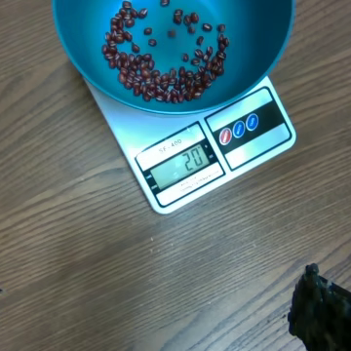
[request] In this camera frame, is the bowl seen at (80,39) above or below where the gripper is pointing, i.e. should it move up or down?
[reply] In the wrist camera frame, the gripper points at the bowl seen at (80,39) by going up.
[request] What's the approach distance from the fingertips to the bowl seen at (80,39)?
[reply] The forward offset of the bowl seen at (80,39) from the gripper's fingertips along the gripper's axis is 20.0 centimeters.
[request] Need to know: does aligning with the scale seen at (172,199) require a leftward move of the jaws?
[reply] no
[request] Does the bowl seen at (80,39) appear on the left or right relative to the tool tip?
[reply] Relative to the gripper, the bowl seen at (80,39) is on the left.
